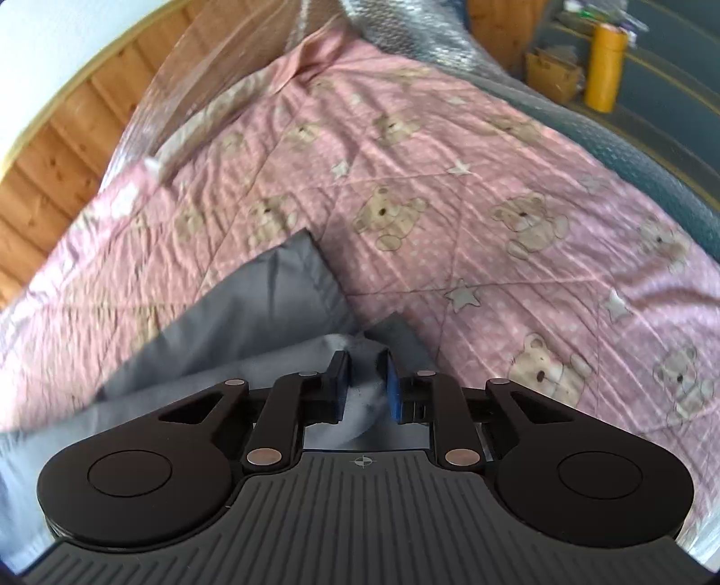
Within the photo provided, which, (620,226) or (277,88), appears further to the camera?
(277,88)

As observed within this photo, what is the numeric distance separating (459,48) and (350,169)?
0.332 m

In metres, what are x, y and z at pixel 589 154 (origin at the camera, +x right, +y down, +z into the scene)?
(0.235, -0.155, 0.270)

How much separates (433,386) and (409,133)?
0.321 meters

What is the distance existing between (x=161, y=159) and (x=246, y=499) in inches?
21.38

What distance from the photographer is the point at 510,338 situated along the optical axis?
22.2 centimetres

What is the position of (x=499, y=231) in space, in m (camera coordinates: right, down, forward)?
(0.111, -0.058, 0.260)

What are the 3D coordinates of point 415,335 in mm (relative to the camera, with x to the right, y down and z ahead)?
(35, 24, 235)

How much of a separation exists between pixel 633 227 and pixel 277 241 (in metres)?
0.341

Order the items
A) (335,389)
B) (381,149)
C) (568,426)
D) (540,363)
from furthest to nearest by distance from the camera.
(381,149), (540,363), (335,389), (568,426)

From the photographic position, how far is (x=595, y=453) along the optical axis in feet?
0.175

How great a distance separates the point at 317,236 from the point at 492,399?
0.824ft

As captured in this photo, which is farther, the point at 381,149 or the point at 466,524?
the point at 381,149

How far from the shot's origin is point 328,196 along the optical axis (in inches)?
12.79

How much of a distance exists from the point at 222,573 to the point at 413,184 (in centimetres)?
31.6

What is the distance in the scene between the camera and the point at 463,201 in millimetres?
281

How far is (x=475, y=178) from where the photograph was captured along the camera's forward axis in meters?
0.289

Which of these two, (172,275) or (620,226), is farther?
(172,275)

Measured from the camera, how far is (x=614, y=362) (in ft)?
0.630

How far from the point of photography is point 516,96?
33.6 cm

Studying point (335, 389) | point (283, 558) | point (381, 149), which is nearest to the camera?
point (283, 558)

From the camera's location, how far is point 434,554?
37 mm

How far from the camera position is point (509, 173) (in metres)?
0.282
